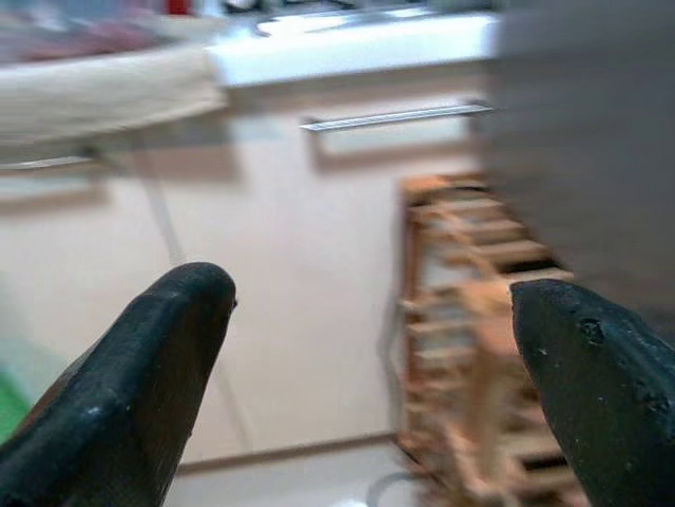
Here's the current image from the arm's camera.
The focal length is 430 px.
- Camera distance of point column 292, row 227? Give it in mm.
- Approximately 548mm.
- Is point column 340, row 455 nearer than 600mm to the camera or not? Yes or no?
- No
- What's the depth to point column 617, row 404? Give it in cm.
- About 6.6cm.
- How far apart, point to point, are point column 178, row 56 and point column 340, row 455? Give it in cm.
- Close to 77.8cm.
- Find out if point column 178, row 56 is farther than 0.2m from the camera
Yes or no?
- Yes
